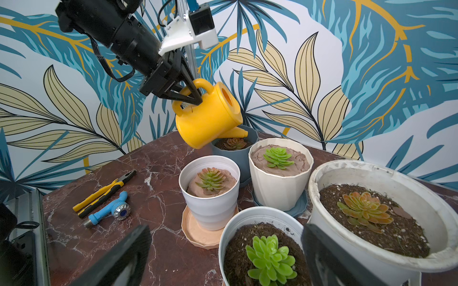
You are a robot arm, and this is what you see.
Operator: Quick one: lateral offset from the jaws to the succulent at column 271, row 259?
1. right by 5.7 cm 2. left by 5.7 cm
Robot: 1.
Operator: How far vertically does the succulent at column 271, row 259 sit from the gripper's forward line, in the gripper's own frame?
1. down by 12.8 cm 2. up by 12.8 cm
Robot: 1.
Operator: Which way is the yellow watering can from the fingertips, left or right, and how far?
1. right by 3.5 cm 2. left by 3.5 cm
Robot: 2.
